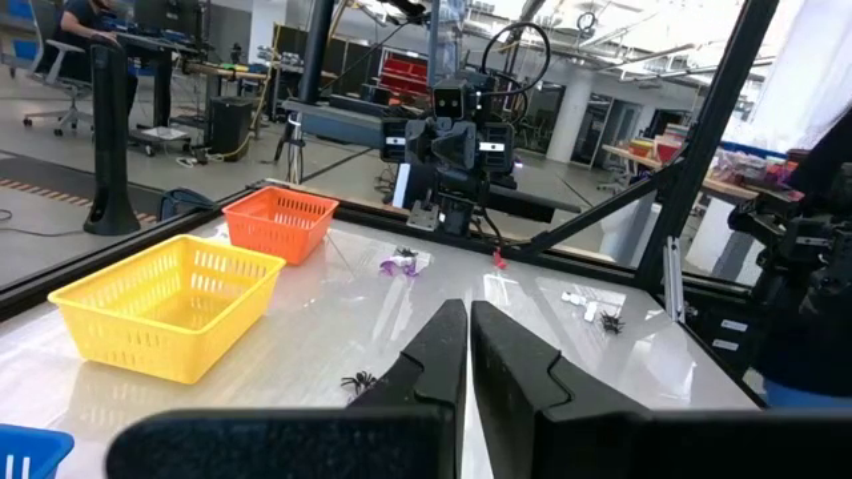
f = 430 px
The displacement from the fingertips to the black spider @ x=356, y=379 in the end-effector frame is 7.4cm to the left, 17.9cm down and 20.9cm forward.
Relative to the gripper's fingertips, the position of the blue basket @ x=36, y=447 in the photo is lower.
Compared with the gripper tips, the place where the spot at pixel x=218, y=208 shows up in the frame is higher.
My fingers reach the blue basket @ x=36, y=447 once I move 19.0cm to the left, 9.9cm down and 5.5cm forward.
